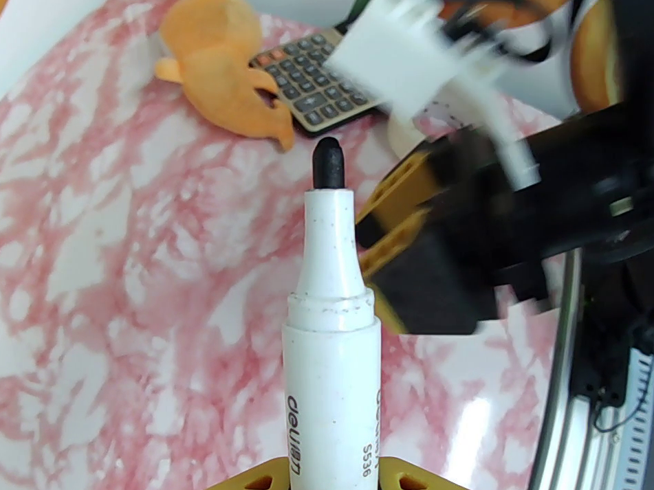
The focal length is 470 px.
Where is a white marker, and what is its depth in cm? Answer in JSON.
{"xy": [333, 328], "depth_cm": 6.3}
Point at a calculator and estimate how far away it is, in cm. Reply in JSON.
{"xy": [324, 101], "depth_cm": 47.6}
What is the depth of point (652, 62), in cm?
10.3
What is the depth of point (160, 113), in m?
0.46
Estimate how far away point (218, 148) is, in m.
0.45
